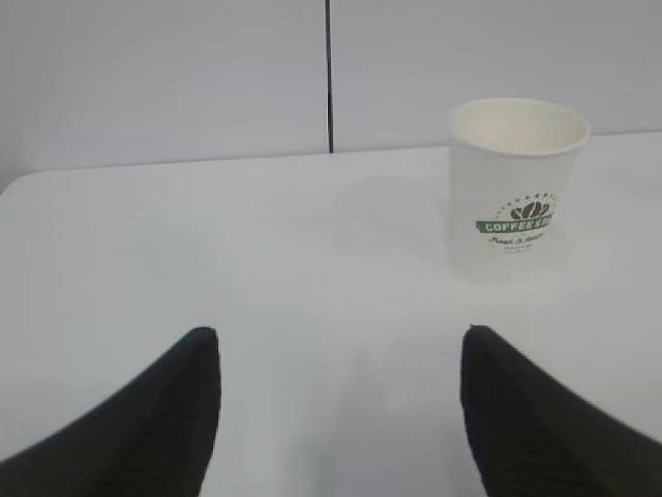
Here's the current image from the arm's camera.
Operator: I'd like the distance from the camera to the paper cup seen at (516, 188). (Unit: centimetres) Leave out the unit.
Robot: 30.9
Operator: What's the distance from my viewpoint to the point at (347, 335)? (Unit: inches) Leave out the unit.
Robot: 13.2
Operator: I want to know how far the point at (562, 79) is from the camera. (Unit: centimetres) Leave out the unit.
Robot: 54.0
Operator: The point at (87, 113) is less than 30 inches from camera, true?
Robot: Yes
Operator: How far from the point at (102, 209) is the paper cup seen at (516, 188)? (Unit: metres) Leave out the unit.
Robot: 0.360
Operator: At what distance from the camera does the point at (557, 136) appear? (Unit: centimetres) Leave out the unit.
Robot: 34.2
